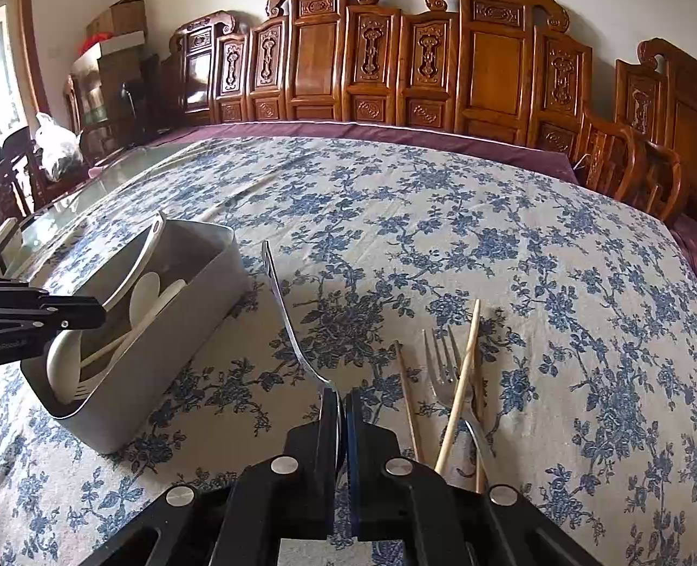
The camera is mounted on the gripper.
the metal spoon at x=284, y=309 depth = 27 cm
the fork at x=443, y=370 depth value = 22 cm
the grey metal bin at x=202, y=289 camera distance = 23 cm
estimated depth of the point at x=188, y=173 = 56 cm
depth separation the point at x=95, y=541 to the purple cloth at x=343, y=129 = 97 cm
